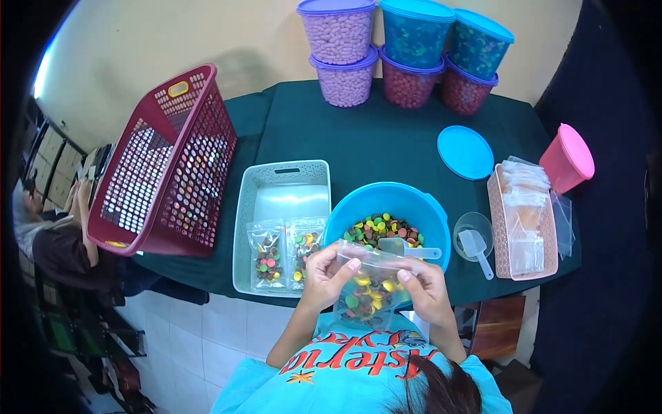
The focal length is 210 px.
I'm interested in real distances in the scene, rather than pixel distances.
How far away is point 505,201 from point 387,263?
0.419m

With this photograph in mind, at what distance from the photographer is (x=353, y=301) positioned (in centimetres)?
27.2

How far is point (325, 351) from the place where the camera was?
21.6 centimetres

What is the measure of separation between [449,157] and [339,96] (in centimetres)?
39.2

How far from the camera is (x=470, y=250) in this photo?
0.432 m

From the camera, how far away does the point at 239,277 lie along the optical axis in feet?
1.425

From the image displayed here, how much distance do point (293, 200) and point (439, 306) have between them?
436 millimetres

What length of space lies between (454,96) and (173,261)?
1056 mm

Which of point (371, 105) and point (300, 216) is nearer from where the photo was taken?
point (300, 216)

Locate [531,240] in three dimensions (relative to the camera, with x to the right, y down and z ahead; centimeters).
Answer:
(57.4, 11.6, 41.2)

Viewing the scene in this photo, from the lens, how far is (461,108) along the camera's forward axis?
1.940 feet

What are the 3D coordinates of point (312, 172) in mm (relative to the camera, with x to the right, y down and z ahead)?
(-62, -72, 547)

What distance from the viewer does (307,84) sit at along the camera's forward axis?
0.736 metres

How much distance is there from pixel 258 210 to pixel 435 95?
697mm

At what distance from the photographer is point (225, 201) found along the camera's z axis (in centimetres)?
58.9

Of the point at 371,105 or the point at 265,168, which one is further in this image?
the point at 371,105

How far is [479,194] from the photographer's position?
20.20 inches

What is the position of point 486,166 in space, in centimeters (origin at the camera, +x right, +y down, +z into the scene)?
(46.5, -10.5, 52.8)

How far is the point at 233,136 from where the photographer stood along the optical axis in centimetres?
64.5

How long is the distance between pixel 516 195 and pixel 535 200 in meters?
0.085
